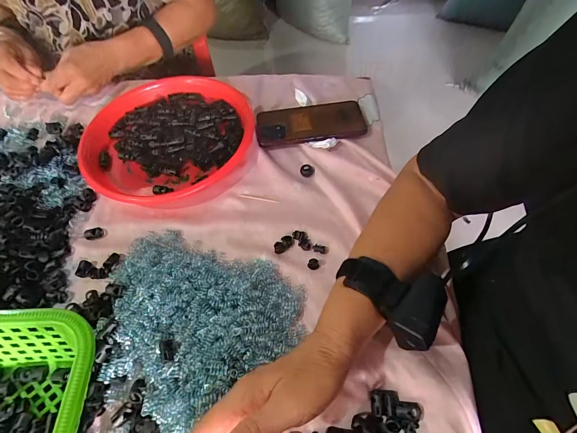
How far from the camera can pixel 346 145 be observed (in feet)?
1.51

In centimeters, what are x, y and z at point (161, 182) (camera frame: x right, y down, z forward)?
(-18.4, -4.9, 44.7)

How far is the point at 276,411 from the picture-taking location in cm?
21.5

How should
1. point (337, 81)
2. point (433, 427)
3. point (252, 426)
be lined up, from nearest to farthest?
point (252, 426), point (433, 427), point (337, 81)

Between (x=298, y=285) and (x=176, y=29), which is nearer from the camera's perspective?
(x=298, y=285)

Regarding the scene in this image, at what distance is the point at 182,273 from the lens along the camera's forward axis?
0.35 meters

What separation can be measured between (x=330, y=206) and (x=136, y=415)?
0.991 feet

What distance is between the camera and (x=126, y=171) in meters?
0.46

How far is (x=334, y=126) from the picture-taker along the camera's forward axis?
467 millimetres

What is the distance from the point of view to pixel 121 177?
457mm

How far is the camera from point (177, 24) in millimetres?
678

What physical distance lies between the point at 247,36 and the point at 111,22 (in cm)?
119.0

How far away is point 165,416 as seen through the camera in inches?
10.94

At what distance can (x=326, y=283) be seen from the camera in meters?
0.35

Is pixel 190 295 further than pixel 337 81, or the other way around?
pixel 337 81

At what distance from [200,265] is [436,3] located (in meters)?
2.27

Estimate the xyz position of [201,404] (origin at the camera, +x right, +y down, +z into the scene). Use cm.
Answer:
(-7.9, 17.0, 27.9)

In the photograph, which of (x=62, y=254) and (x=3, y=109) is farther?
(x=3, y=109)

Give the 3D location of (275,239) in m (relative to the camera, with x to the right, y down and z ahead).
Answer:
(-0.016, 0.029, 0.385)

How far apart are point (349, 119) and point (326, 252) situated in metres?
0.22

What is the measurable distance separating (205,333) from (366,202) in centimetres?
24.5

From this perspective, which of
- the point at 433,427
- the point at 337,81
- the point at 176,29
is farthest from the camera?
the point at 176,29

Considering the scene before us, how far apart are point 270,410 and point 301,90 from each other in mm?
463
